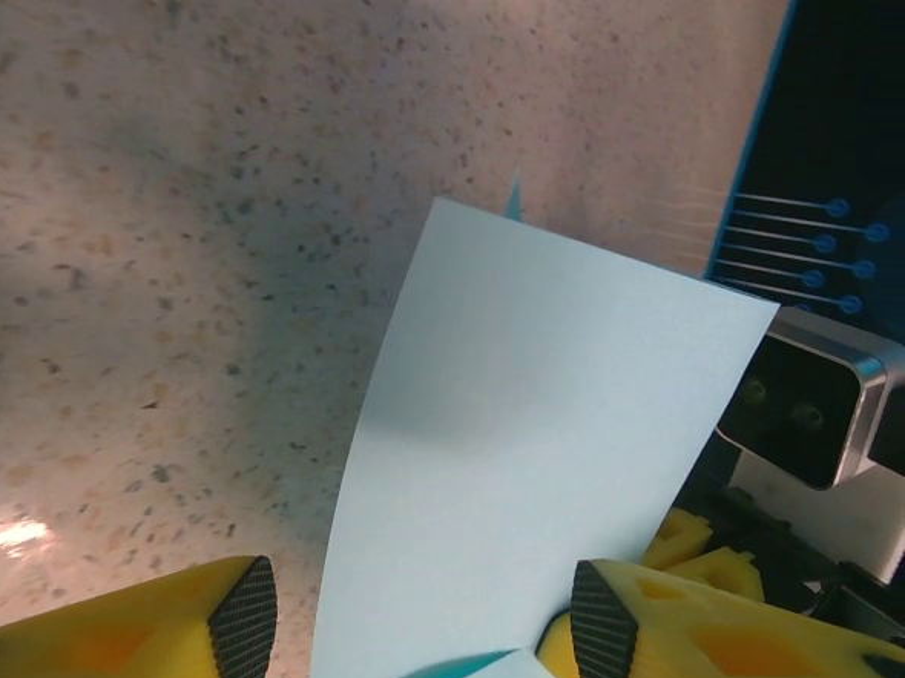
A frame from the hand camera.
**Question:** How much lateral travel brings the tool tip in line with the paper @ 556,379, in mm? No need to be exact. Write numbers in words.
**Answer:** Right: twenty-five millimetres

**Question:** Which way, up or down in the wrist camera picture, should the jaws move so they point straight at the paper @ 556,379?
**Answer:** Up

